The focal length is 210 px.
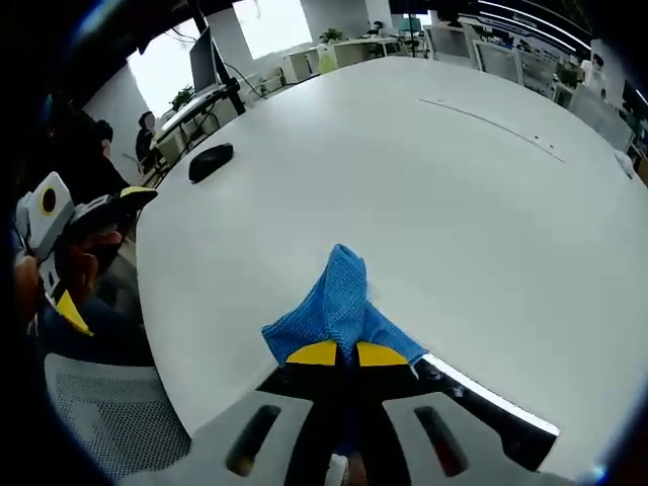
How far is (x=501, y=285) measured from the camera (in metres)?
0.127

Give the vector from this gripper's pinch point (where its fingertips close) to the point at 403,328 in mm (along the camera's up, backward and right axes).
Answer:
(-1, -3, 36)

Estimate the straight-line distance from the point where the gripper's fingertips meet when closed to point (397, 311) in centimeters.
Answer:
3.6

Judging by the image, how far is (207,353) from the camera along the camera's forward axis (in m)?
0.147

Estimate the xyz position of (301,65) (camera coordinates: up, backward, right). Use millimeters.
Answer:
(3490, -2989, -639)

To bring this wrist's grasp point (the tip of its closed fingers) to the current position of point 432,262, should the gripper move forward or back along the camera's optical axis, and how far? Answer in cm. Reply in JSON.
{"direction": "forward", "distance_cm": 2.5}

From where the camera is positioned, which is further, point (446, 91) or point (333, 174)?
point (446, 91)

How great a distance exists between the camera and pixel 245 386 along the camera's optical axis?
0.127 meters

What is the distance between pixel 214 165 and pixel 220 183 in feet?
0.217

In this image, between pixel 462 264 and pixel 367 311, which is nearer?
pixel 367 311

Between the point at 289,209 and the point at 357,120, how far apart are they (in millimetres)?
205

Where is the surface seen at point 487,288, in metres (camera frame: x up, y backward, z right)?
(-0.033, -0.129, 0.117)

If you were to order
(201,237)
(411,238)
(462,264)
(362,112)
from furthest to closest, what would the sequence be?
1. (362,112)
2. (201,237)
3. (411,238)
4. (462,264)

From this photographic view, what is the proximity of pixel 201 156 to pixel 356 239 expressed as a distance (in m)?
0.348

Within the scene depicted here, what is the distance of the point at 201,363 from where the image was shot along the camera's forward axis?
0.142 m

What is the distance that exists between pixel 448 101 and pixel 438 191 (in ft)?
0.982

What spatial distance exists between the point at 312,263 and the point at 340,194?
80 mm

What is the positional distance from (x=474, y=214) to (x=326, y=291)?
157 millimetres

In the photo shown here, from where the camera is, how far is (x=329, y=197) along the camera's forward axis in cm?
21.4

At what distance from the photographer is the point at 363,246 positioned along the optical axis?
174mm

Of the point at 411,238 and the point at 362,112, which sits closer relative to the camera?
the point at 411,238

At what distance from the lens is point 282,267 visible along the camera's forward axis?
0.180 metres

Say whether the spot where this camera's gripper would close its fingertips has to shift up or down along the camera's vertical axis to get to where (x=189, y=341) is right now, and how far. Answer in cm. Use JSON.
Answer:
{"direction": "down", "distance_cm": 3.9}

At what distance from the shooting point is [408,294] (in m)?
0.144

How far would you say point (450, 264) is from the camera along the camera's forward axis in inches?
5.82

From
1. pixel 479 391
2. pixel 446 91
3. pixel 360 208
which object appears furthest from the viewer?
pixel 446 91

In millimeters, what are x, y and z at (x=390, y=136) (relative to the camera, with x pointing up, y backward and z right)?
(151, -261, 78)
